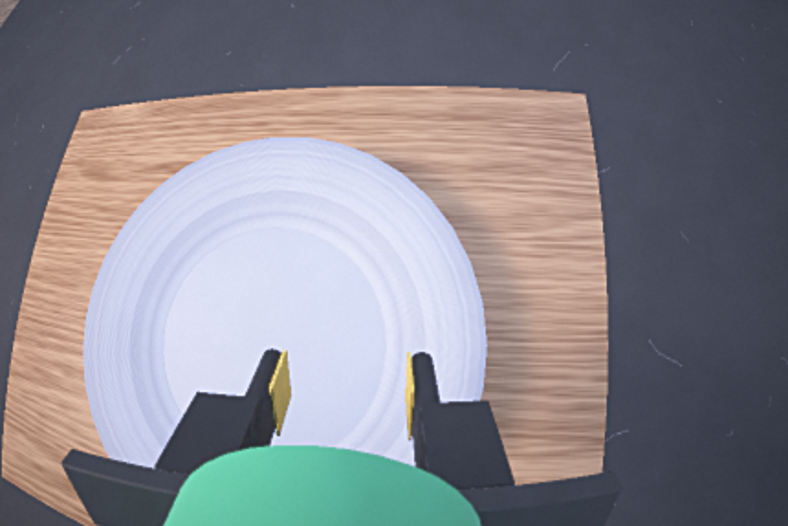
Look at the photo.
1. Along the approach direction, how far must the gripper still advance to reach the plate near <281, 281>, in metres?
Approx. 0.113m.
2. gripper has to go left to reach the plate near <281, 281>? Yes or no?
Yes.
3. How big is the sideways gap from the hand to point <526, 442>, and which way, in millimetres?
84mm right, approximately.
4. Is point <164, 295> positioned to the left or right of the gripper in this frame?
That's left.
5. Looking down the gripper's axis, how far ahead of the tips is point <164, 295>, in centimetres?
About 11.3cm.
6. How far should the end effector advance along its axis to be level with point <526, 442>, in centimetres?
5.0cm ahead.
